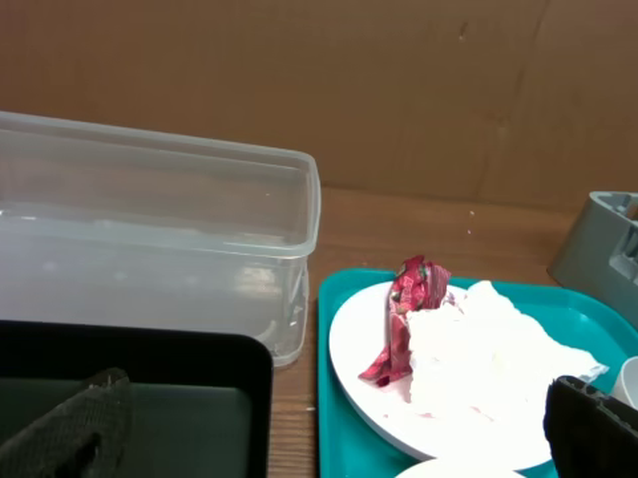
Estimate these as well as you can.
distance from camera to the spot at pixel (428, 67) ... 54.9 cm
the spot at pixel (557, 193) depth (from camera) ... 65.7 cm
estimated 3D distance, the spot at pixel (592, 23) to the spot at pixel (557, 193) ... 24.2 cm
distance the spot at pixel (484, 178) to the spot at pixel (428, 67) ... 19.0 cm
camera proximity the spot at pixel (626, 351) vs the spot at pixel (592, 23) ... the spot at pixel (626, 351)
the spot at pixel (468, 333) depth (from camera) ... 35.4 cm
